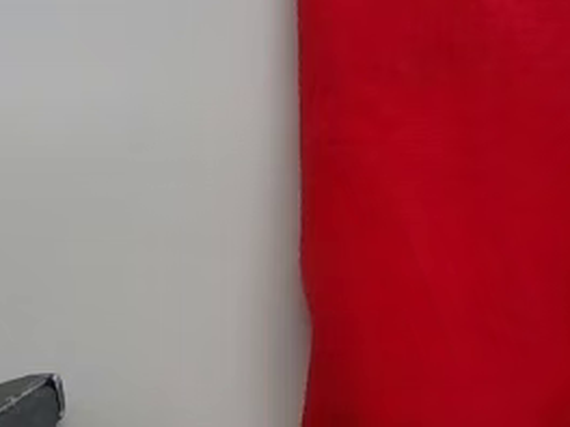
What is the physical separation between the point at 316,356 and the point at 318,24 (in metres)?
0.057

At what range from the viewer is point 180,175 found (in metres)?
0.118

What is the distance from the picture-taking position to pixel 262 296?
0.356 ft

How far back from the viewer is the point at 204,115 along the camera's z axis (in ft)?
0.411

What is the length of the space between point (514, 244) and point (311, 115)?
0.114 ft

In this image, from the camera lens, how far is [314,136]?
0.403ft

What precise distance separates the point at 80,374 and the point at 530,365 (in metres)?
0.053

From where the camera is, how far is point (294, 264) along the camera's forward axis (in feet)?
0.369

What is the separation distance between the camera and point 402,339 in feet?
0.317

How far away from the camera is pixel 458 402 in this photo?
0.309ft

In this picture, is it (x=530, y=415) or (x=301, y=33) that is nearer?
(x=530, y=415)

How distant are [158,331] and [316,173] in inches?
1.26

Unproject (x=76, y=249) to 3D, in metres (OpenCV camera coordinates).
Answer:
(-0.027, 0.005, 0.109)

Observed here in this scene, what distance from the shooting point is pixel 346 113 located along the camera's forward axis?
0.121m

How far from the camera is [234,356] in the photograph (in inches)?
4.05

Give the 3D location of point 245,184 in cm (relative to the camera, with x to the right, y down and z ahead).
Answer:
(-0.6, -0.4, 11.8)

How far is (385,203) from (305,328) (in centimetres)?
1.9

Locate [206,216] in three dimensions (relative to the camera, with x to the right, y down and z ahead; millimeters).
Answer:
(-11, 1, 114)

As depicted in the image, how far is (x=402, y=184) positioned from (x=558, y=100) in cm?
3.0
